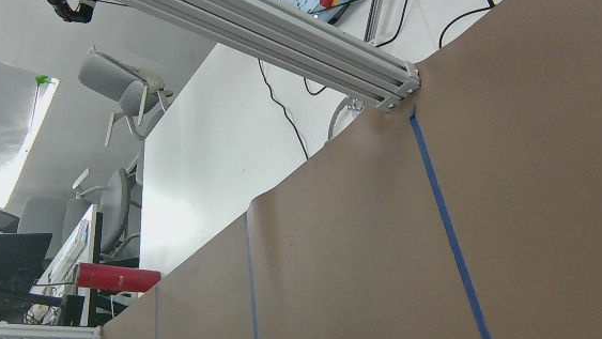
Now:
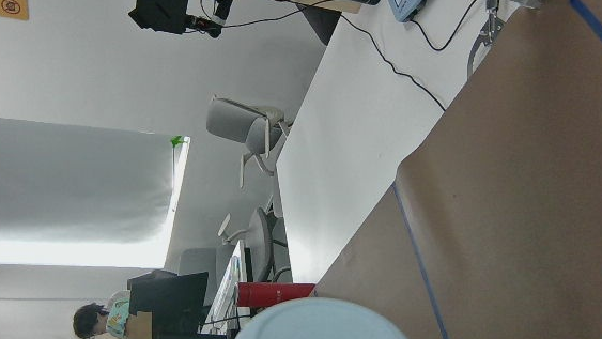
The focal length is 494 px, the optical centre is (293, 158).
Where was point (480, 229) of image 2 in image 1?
[305, 281]
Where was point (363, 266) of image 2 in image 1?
[204, 279]
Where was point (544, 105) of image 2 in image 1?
[373, 196]
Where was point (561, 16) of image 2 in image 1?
[401, 127]
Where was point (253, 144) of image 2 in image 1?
[127, 106]
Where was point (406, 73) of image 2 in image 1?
[281, 102]
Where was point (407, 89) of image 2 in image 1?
[279, 118]
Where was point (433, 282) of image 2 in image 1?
[259, 314]
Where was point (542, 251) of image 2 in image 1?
[345, 317]
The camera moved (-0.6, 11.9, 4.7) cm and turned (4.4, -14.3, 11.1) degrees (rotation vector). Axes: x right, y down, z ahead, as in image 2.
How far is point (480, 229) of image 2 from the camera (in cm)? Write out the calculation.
Same point in image 1: (305, 281)
Lens distortion: small
Corrected for the turn = (305, 281) rotated by (-4.4, 14.3, -11.1) degrees = (462, 311)
Parallax in y = 311 - 229 = 82 px
Pixels from centre = 311 - 158 = 153 px
Depth = (focal length · move down - pixels from centre · move ahead) / parallax = (494 · 11.9 - 153 · 4.7) / 82 = (5878.6 - 719.1) / 82 = 5159.5 / 82 = 62.9 cm
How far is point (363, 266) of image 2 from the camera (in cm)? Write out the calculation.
Same point in image 1: (204, 279)
Lens distortion: small
Corrected for the turn = (204, 279) rotated by (-4.4, 14.3, -11.1) degrees = (356, 322)
Parallax in y = 322 - 266 = 56 px
Pixels from centre = 322 - 158 = 164 px
Depth = (focal length · move down - pixels from centre · move ahead) / parallax = (494 · 11.9 - 164 · 4.7) / 56 = (5878.6 - 770.8) / 56 = 5107.8 / 56 = 91.2 cm
